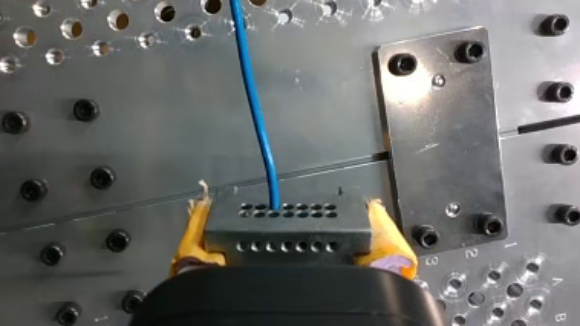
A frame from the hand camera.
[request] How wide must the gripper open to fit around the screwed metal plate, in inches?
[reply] 2.0 inches
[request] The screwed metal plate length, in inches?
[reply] 3.8 inches
